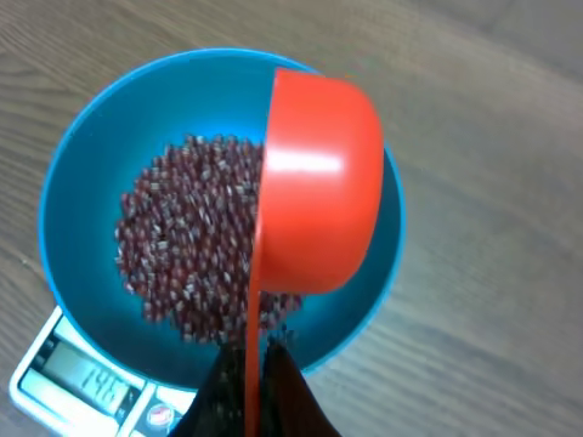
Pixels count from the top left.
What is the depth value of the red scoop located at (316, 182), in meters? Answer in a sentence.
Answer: The depth of the red scoop located at (316, 182) is 0.098 m.
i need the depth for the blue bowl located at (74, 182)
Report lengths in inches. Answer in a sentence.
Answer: The distance from the camera to the blue bowl located at (74, 182) is 7.4 in.
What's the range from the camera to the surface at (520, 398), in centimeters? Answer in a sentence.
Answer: The camera sees the surface at (520, 398) at a depth of 26.9 cm.
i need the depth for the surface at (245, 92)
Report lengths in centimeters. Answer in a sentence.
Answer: From the viewpoint of this photo, the surface at (245, 92) is 22.5 cm away.
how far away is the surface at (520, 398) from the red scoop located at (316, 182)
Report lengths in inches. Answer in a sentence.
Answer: Measured in 3D, the distance from the red scoop located at (316, 182) to the surface at (520, 398) is 10.2 in.
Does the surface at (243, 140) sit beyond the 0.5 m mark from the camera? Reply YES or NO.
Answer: NO
